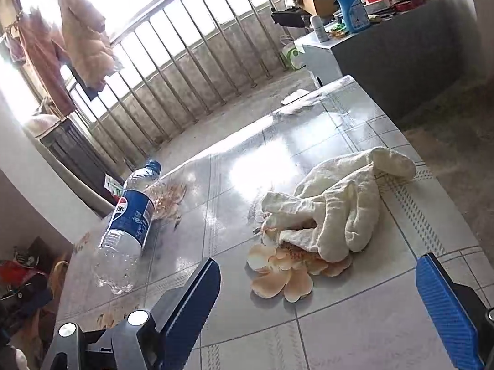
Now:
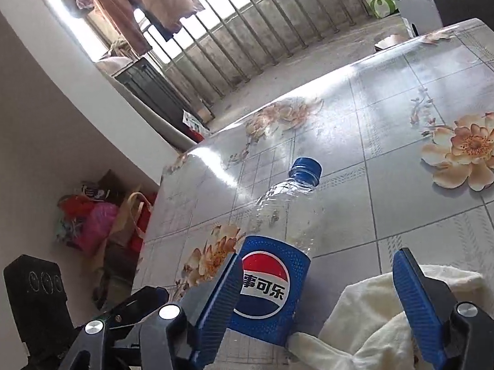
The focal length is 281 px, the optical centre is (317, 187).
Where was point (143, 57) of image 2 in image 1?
[68, 118]
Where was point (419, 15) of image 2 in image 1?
[322, 68]
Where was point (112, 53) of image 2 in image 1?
[42, 110]
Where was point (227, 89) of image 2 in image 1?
[151, 150]
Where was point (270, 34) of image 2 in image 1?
[190, 92]
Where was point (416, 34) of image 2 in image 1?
[322, 87]
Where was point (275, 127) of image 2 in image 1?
hidden
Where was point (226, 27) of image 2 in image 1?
[148, 85]
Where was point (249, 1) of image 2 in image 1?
[169, 58]
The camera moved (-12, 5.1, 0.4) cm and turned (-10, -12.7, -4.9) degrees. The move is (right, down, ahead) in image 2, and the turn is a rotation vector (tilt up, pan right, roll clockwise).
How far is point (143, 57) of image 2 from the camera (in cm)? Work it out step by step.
In image 1: (68, 118)
Lens distortion: too large to triangulate
Depth ≈ 146.4 cm
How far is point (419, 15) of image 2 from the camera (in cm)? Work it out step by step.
In image 1: (322, 68)
Lens distortion: too large to triangulate
Depth ≈ 89.6 cm
